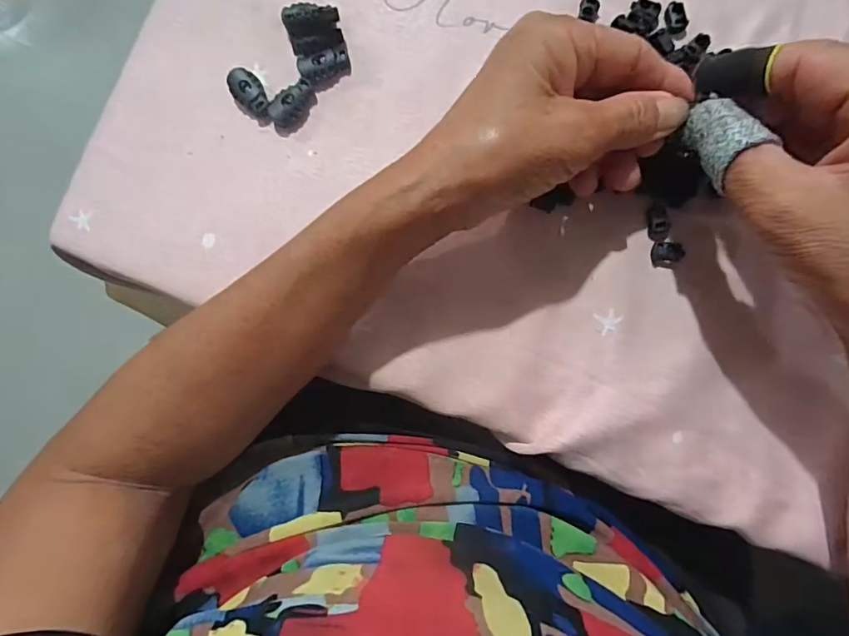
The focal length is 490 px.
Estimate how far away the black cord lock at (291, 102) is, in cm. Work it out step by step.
Edges: (311, 85), (273, 125)
Physical size ≈ 3.1 cm
Apparent size = √((311 − 273)² + (125 − 85)²) = 55 px
Distance = focal length × physical size ÷ apparent size = 490 × 3.1 ÷ 55 = 27.6 cm
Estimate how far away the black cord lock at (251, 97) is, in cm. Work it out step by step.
Edges: (235, 67), (265, 121)
Physical size ≈ 3.5 cm
Apparent size = √((265 − 235)² + (121 − 67)²) = 62 px
Distance = focal length × physical size ÷ apparent size = 490 × 3.5 ÷ 62 = 27.7 cm
